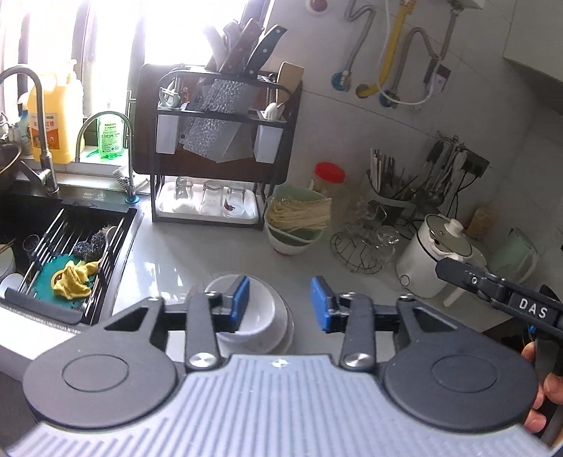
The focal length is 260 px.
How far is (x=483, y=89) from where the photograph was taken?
68.0cm

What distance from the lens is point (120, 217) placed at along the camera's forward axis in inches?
24.30

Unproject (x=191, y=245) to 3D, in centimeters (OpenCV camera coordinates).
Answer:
(-21.4, 5.5, 60.4)

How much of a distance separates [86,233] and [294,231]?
0.575 metres

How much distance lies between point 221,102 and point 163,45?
1.194 ft

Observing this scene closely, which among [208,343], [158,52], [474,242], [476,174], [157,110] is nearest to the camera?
[208,343]

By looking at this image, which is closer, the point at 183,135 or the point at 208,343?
the point at 208,343

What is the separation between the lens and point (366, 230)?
0.714 meters

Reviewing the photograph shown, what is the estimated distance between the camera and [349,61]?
1.939 ft

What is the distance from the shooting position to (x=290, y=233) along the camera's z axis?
0.615m

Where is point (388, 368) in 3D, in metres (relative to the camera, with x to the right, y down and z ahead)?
(0.026, 0.036, 0.055)

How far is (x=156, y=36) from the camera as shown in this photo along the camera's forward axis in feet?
1.853

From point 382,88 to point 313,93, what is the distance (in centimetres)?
20.3

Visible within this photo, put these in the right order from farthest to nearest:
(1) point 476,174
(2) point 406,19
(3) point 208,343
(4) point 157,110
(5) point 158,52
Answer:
(1) point 476,174, (5) point 158,52, (2) point 406,19, (4) point 157,110, (3) point 208,343

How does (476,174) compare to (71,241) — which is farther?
(476,174)

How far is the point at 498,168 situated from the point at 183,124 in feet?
4.272

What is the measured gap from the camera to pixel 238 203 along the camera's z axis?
728 millimetres

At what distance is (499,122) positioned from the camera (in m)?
0.775

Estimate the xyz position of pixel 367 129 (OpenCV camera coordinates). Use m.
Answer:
(0.259, -0.282, 0.743)

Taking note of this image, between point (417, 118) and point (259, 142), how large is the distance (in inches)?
21.32

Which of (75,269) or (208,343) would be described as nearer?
(208,343)

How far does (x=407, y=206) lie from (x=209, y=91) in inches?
27.73

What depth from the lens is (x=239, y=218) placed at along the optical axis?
69.3cm
